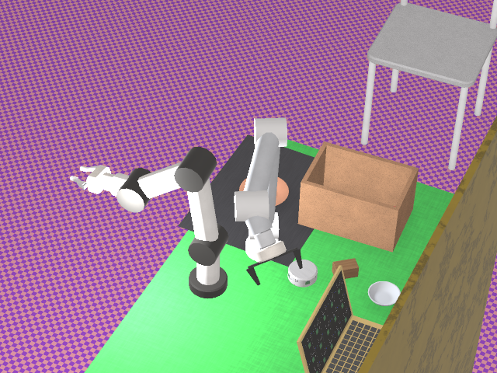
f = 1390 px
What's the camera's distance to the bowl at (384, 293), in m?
4.0 meters
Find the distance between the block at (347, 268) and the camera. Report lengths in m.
4.0 meters
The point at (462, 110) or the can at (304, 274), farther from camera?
The point at (462, 110)
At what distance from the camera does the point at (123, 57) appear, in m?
6.2 meters
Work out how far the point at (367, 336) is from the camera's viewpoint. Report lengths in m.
3.9 meters
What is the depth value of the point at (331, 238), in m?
4.2 meters
